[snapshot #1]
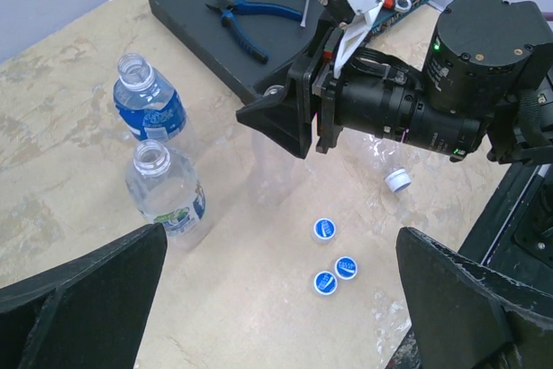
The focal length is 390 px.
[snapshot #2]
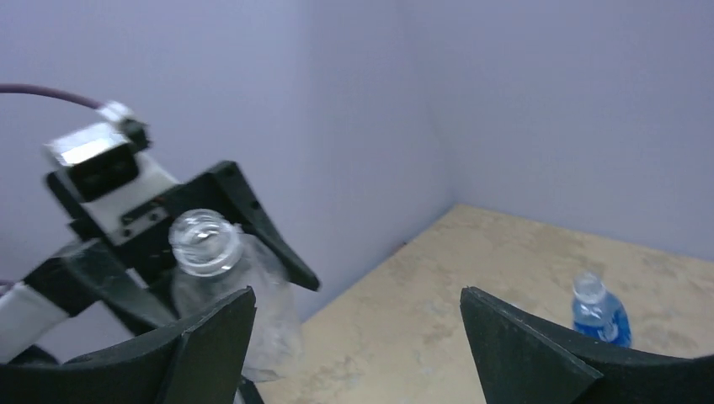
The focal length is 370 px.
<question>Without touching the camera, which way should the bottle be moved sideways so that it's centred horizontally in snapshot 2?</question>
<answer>Left</answer>
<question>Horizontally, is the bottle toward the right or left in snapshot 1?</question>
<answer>Left</answer>
